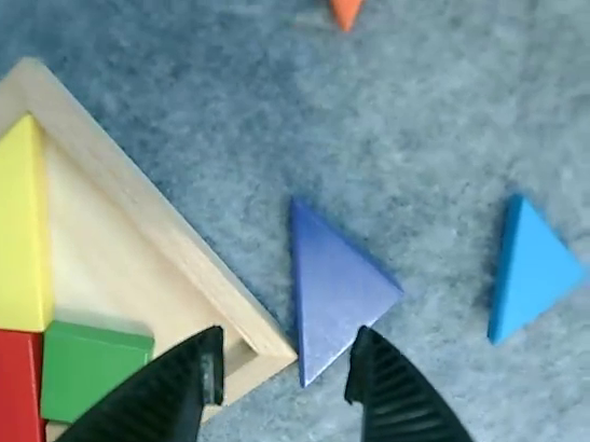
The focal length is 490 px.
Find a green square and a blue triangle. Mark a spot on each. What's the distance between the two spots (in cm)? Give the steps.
Green square: pixel (87, 359), depth ≈ 16.2 cm
Blue triangle: pixel (344, 289), depth ≈ 15.3 cm
Offset in the image plane ≈ 8.7 cm
Depth offset = 16.2 − 15.3 = 0.9 cm
Total distance = √(offset in the image plane² + depth offset²) = √(8.7² + 0.9²) = 8.7 cm
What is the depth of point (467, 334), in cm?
16.7
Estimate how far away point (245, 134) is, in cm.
14.6
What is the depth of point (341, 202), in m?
0.152
